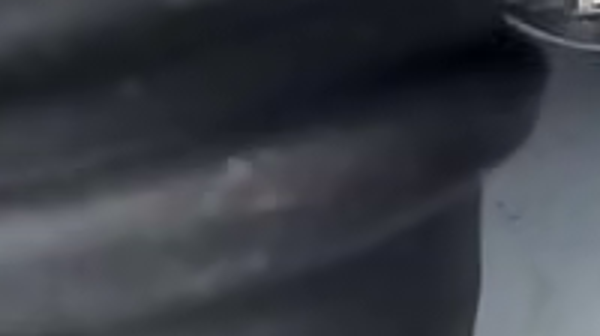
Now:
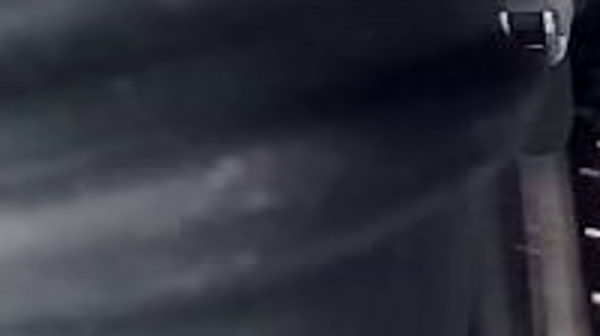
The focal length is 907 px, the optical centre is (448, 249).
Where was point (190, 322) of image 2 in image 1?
on the gripper
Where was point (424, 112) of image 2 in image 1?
on the gripper
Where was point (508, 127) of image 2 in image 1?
on the gripper
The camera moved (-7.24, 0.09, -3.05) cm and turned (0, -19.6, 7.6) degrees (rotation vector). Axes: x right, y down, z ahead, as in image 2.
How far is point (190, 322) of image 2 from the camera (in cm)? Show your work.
In image 1: it moves with the camera, so can't triangulate
Estimated depth ≈ 5.3 cm
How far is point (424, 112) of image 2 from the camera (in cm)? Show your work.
In image 1: it moves with the camera, so can't triangulate
Estimated depth ≈ 5.5 cm
